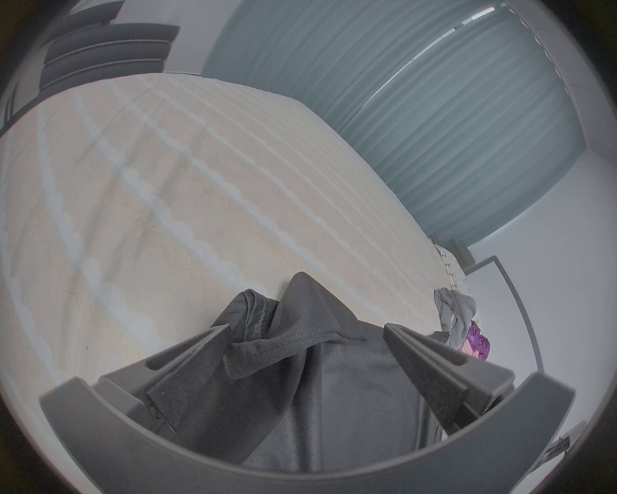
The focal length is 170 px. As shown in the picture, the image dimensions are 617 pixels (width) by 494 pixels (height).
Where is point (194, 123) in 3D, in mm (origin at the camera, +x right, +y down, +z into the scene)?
(-176, -191, 190)

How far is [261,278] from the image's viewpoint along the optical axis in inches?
5.87

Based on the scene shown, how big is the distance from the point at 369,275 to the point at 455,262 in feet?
4.142

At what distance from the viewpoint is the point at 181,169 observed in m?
0.145

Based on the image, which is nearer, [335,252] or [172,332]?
[172,332]

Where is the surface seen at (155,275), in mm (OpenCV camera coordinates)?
(-110, 21, 93)

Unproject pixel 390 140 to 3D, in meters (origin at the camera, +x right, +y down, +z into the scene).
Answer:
(0.648, -0.840, 1.093)

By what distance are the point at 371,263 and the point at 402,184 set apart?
4.325ft

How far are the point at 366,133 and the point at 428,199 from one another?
30.88 inches

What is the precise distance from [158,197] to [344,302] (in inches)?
9.04

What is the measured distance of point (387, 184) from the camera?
1.311 m

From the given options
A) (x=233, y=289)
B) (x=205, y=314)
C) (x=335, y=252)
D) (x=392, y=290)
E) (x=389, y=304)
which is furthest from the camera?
(x=392, y=290)

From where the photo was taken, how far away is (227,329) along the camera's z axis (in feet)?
0.283

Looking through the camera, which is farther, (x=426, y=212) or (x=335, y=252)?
(x=426, y=212)

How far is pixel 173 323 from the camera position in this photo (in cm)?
8.8

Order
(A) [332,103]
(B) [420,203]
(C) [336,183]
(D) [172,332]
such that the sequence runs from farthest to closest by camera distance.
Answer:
(B) [420,203], (A) [332,103], (C) [336,183], (D) [172,332]

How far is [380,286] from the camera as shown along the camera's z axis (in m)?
0.275

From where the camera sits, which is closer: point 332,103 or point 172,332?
point 172,332

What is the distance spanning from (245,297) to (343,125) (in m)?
1.471

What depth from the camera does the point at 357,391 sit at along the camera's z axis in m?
0.134

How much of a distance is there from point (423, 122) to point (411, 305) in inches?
54.38

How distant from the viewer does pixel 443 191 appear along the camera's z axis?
115.6 centimetres

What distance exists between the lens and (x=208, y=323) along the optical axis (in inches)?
4.04
